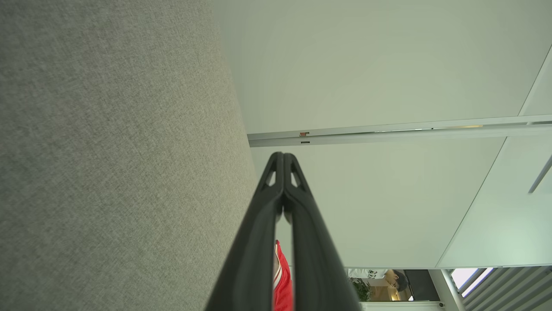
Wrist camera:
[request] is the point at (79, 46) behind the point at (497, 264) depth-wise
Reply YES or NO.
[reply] NO
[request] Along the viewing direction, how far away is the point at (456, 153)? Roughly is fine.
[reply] approx. 30 in
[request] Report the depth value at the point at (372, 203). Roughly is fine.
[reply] approx. 38 in
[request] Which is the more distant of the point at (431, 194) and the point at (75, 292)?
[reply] the point at (431, 194)
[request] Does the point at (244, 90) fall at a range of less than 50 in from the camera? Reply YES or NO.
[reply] YES
